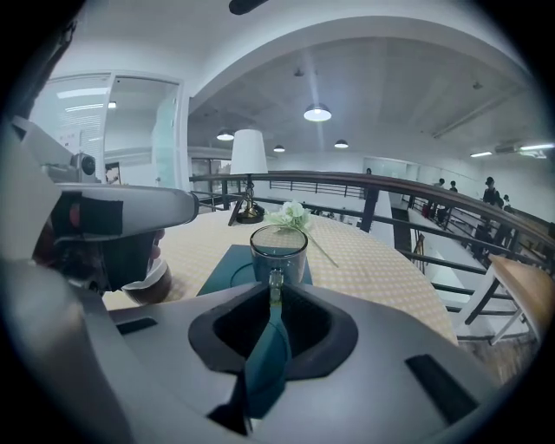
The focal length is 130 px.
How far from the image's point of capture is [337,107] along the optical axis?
2.960m

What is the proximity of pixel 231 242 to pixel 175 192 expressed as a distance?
14.00 inches

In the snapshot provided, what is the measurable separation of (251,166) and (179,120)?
6.005 ft

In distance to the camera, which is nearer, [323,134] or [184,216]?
[184,216]

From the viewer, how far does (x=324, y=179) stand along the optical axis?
0.764m

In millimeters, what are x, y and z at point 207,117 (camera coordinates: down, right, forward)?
(-3442, -2349, 3435)

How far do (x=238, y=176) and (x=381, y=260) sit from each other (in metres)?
1.231

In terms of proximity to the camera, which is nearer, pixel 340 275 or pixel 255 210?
pixel 340 275

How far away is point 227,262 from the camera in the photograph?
21.0 cm

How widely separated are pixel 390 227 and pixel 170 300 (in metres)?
3.943

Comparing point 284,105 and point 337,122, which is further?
point 337,122

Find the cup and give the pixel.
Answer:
(277, 247)

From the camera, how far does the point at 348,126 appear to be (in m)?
3.742

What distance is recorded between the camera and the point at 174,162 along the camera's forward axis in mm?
1412

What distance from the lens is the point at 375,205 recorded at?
25.42 inches

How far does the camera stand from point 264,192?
23.902 ft

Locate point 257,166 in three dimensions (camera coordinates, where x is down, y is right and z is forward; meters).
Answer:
(-0.212, -0.077, 0.492)

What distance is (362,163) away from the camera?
4.475 m
